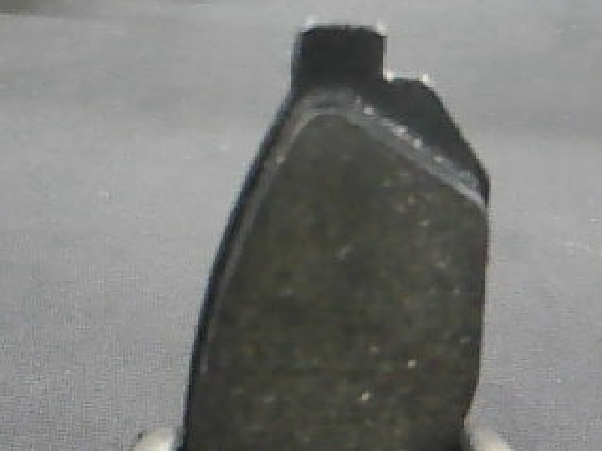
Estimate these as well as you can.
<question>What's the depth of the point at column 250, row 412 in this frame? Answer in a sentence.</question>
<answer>The point at column 250, row 412 lies at roughly 11.4 cm from the camera.</answer>
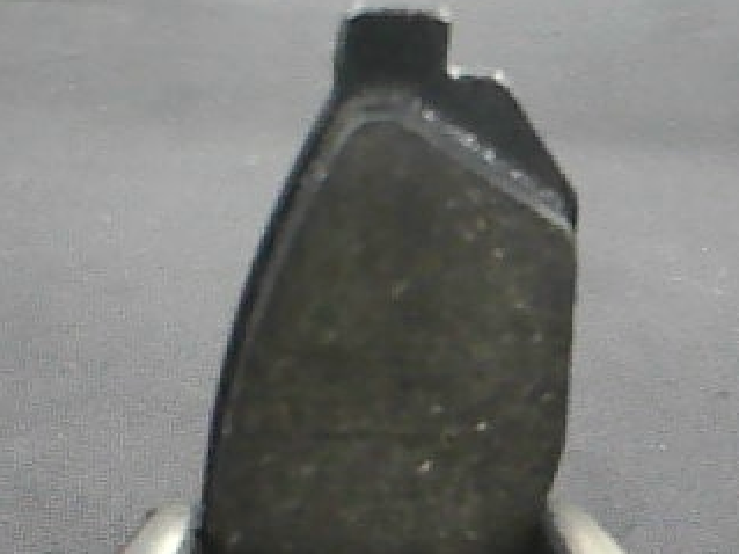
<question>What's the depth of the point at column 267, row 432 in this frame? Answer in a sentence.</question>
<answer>The point at column 267, row 432 lies at roughly 11.3 cm from the camera.</answer>
